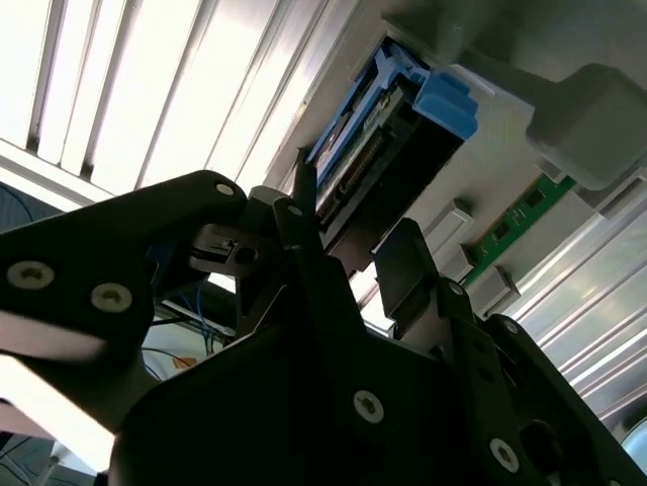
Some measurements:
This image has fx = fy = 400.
The disk at (404,133) lies at roughly 11.0 cm from the camera.
The range from the camera to point (560,172) is 24.2 cm.
The distance from the camera to point (413,114) comes out to 10.8 cm.
Along the optical axis, point (603,413) is offset behind point (399,437) by 32.4 cm.
Measured from the camera, the farther of point (488,216) and point (87,353) is point (488,216).
In this image, the depth of point (640,262) is roughly 30.2 cm.
Straight-line distance, point (560,172) to the disk at (404,133): 18.0 cm.
